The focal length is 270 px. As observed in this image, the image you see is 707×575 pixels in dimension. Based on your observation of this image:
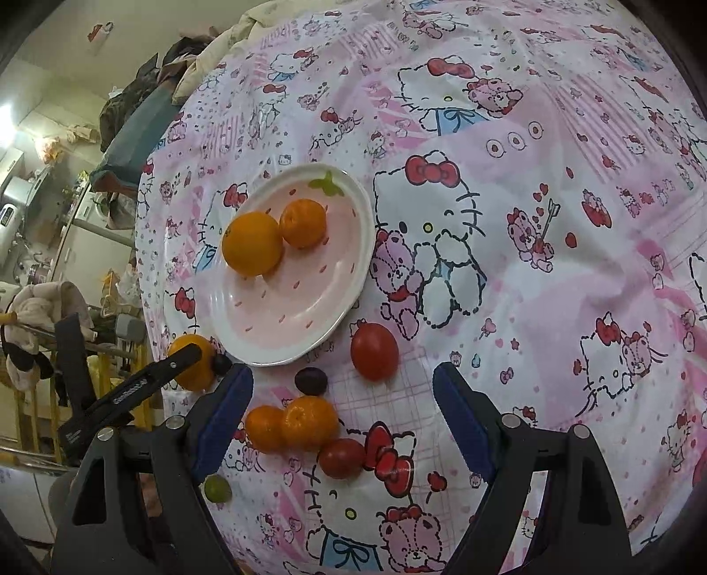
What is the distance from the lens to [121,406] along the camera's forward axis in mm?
139

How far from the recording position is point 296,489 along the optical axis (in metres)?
0.18

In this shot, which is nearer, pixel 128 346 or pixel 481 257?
pixel 481 257

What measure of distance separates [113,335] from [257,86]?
2207mm

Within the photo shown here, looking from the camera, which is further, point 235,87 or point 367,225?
point 235,87

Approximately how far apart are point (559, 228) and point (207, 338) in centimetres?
35.2

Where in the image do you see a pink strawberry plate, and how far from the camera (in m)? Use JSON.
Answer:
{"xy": [309, 309], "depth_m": 0.232}

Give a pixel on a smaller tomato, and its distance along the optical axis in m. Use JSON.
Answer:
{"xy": [341, 458], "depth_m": 0.160}

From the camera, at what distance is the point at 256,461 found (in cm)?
21.0

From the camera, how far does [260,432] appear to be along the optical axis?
7.31 inches

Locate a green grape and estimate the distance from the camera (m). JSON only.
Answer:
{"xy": [217, 489], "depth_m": 0.199}

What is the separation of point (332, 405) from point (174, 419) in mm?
135

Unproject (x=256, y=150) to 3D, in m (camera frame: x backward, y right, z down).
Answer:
(-0.338, -0.124, -0.207)

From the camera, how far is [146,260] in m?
0.41

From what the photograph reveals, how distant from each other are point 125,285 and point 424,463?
211.4 cm

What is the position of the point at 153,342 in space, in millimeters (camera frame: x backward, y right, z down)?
(-398, -340, 85)

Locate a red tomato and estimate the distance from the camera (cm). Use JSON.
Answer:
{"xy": [374, 350], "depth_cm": 16.9}

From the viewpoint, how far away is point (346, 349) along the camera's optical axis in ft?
0.66

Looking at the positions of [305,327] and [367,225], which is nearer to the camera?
[367,225]

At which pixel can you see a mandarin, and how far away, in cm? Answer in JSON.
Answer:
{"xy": [303, 222], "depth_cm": 22.6}

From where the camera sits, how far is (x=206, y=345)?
0.26 m

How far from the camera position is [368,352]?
170 millimetres

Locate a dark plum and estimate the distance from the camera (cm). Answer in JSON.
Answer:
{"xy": [311, 380], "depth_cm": 19.7}
